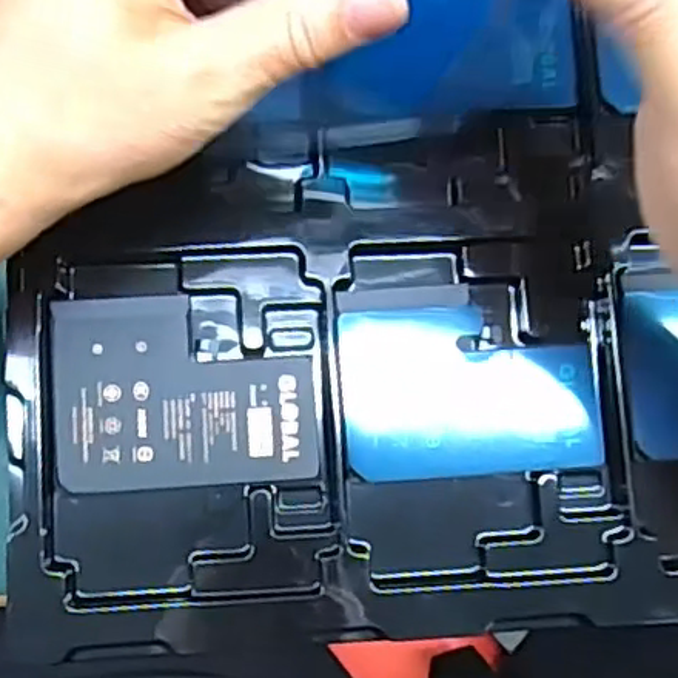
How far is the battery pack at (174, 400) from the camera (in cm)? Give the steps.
Edges: (52, 394), (315, 394)
Actual size ≈ 9.0 cm
Size in pixels = 315 − 52 = 263 px
Focal length ≈ 870 px
Distance from the camera = focal length × actual size ÷ size in pixels = 870 × 9.0 ÷ 263 = 29.8 cm
